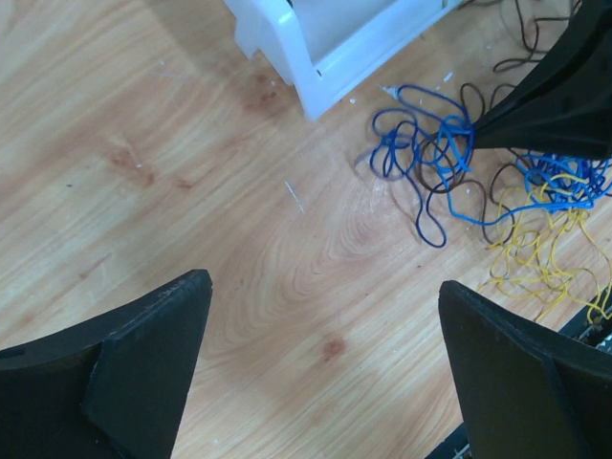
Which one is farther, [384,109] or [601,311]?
[601,311]

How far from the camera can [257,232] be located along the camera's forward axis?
258 mm

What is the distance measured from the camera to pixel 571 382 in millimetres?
66

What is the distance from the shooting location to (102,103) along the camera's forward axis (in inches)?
9.19

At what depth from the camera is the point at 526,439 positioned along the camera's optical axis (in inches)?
3.16

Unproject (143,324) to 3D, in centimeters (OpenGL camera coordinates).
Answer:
(-3.8, -2.2, -9.8)

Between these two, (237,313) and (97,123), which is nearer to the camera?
(97,123)

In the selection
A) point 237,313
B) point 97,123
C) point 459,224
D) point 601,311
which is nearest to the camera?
point 97,123

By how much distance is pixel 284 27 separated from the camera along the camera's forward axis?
6.95 inches

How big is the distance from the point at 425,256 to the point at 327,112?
0.385 feet

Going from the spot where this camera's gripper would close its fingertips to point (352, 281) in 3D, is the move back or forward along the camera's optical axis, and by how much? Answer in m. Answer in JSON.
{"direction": "forward", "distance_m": 0.124}

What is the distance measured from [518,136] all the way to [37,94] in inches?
10.59

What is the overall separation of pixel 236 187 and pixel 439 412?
217mm

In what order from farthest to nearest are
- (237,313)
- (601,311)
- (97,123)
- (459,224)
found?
(601,311)
(459,224)
(237,313)
(97,123)

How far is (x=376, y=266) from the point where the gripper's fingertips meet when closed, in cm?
13.3

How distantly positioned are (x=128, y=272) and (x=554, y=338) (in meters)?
0.222

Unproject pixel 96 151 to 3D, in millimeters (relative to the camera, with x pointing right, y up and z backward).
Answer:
(-117, 43, -235)

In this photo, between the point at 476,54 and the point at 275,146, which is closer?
the point at 275,146

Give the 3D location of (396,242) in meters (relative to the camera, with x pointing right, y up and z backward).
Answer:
(0.061, -0.009, -0.277)

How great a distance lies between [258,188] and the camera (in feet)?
0.837

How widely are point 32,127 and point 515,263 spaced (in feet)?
1.054

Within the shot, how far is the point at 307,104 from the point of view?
216 millimetres

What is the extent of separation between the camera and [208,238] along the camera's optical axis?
0.252 m

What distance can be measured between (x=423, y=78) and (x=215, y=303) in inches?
7.77

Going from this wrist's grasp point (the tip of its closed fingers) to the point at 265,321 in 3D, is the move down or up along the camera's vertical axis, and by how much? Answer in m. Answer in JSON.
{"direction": "down", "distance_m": 0.039}

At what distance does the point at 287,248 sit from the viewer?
26.2 centimetres

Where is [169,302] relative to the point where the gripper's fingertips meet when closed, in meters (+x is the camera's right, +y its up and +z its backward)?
(-0.044, 0.000, 0.035)
